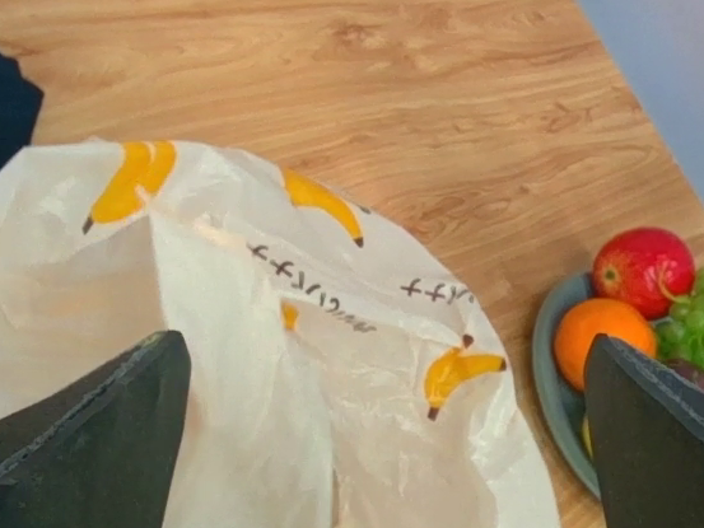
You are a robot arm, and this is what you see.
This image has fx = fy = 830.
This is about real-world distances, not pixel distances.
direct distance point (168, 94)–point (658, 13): 24.4 in
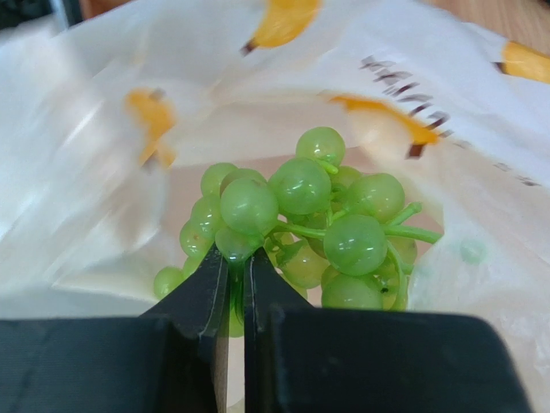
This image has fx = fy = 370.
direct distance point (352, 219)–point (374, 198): 0.6 in
